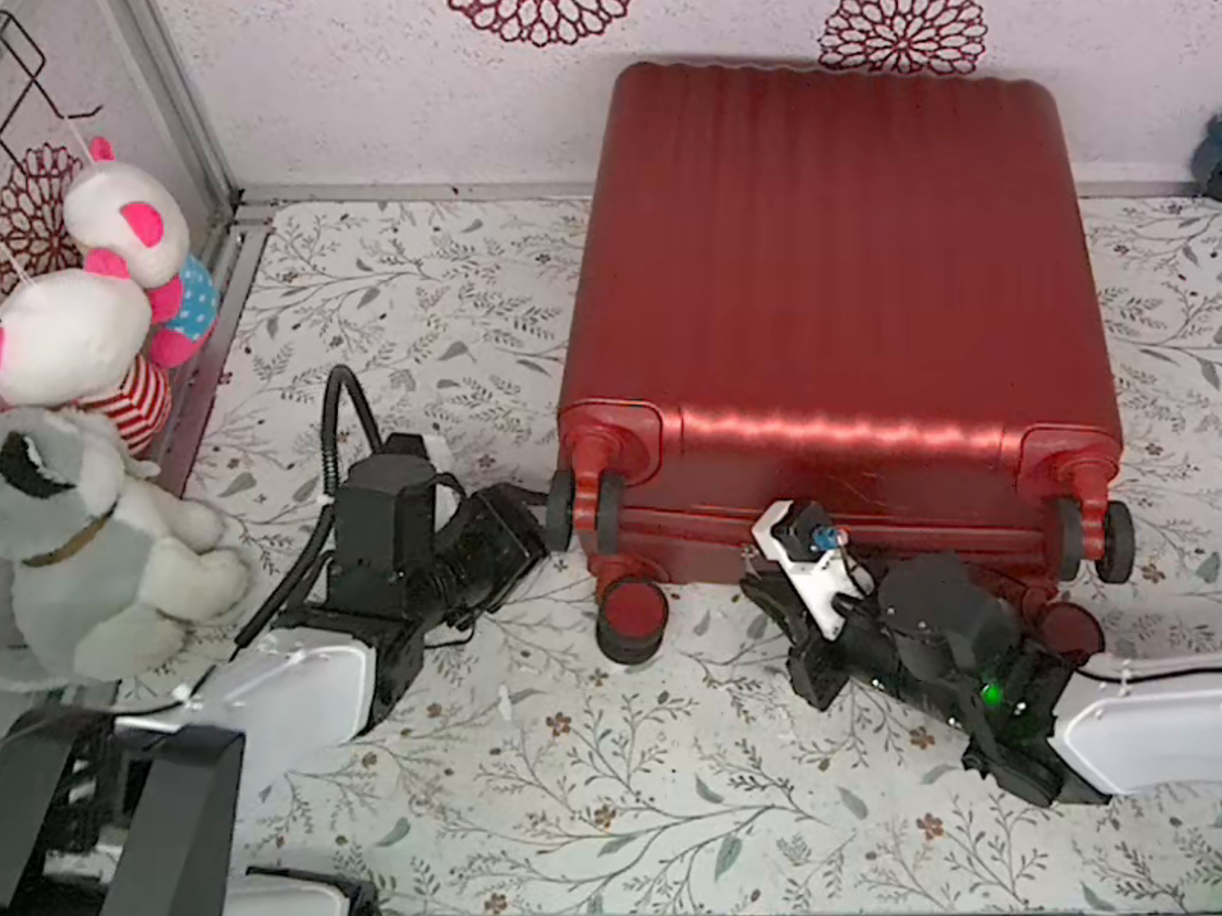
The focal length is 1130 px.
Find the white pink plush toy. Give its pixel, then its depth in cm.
(130, 224), 93.5 cm
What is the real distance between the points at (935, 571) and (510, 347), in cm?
54.8
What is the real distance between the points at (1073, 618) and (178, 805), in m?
0.66
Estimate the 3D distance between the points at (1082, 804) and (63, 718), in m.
0.54
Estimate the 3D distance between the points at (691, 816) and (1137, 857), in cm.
32.2
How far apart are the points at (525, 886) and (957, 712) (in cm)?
33.9
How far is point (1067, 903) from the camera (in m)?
0.80
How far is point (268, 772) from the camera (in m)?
0.54
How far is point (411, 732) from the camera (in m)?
0.87
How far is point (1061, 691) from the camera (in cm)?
66.7
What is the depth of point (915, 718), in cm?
88.0
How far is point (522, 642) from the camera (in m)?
0.92
